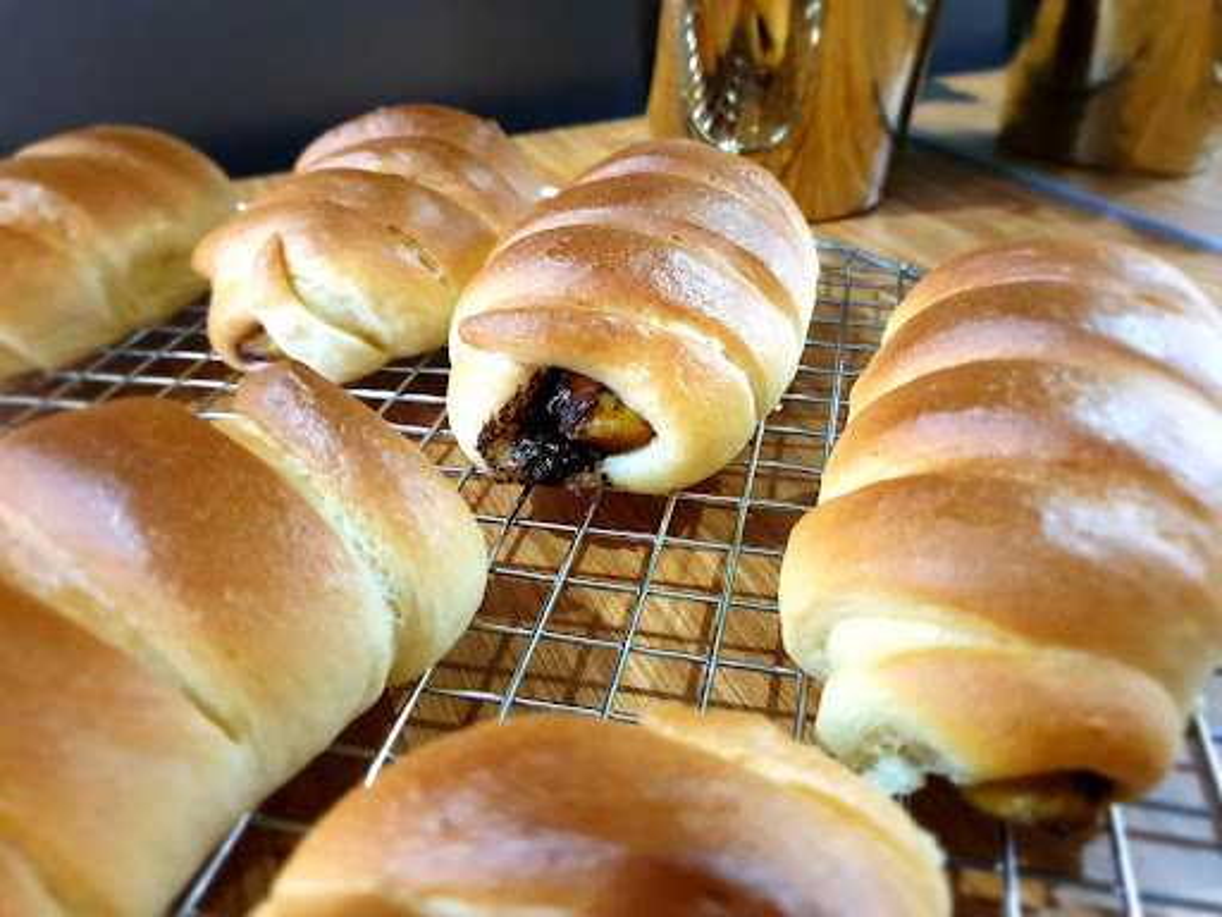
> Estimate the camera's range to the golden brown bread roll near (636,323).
About 31.1 centimeters.
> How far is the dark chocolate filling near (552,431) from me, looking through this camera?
The camera is 31.8 centimeters from the dark chocolate filling near (552,431).
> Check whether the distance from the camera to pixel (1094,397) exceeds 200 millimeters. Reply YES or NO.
YES
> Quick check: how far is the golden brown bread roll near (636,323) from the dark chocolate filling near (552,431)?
I'd say 2.8 centimeters.
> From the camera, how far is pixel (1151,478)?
Maybe 26.1 centimeters.
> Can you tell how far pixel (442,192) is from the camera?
The depth is 39.8 centimeters.
